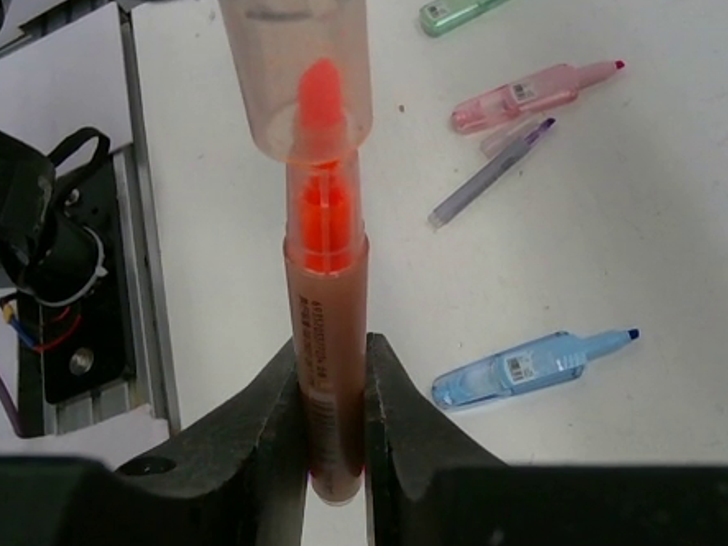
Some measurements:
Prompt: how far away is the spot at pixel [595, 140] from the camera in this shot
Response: 413mm

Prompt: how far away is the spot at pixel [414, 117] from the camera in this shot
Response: 465mm

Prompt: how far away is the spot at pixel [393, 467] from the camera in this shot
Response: 75mm

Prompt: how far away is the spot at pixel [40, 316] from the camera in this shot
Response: 480mm

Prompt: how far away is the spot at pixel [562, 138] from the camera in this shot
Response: 421mm

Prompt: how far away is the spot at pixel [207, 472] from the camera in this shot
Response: 72mm

